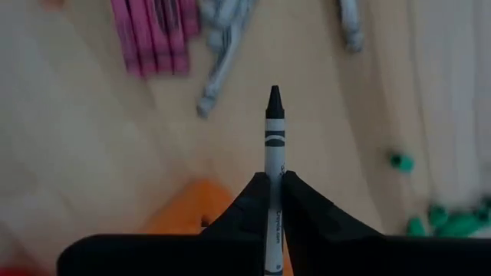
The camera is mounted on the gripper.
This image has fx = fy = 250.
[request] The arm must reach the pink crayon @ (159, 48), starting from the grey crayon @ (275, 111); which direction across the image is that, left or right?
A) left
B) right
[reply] A
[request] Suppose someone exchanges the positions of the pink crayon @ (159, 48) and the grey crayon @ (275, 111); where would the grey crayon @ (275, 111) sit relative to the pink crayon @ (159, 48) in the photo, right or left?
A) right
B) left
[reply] B
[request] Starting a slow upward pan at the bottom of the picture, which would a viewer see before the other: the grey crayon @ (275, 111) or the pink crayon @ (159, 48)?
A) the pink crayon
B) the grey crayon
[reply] B
